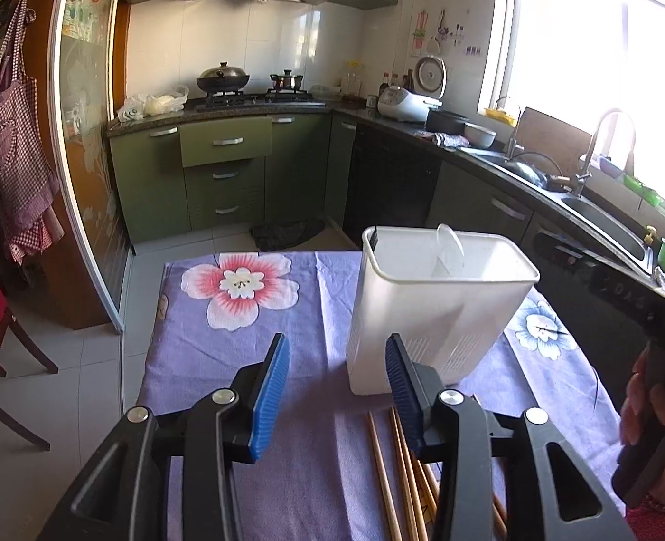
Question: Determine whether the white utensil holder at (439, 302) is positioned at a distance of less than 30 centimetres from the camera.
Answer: yep

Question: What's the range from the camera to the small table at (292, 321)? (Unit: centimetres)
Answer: 34 centimetres

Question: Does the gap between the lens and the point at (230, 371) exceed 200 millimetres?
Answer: yep

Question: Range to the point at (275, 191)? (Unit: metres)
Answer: 1.71 metres

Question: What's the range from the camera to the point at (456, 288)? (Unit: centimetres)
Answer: 18 centimetres

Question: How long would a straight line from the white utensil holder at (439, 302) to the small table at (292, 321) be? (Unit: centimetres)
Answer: 20 centimetres

